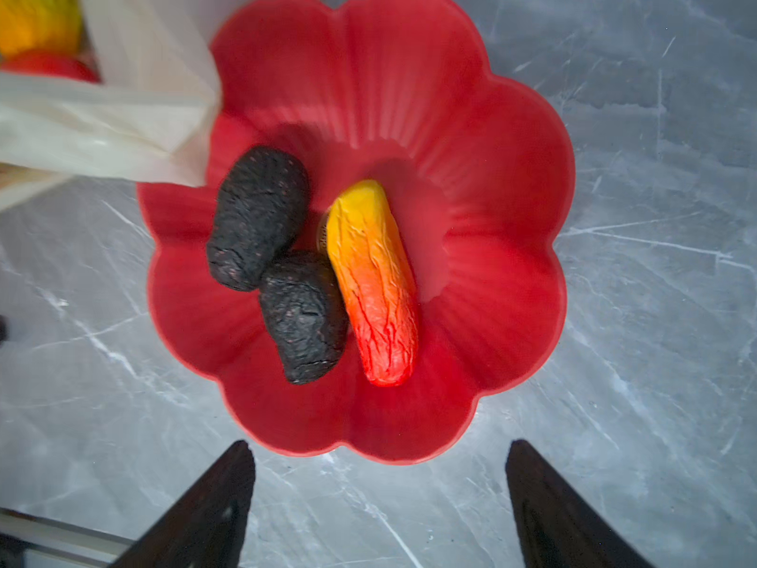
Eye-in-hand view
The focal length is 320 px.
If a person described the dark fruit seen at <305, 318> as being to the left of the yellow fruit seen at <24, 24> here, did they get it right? no
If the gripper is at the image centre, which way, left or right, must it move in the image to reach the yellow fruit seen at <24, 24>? left
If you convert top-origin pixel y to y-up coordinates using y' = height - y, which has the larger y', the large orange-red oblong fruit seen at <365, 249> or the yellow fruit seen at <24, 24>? the yellow fruit
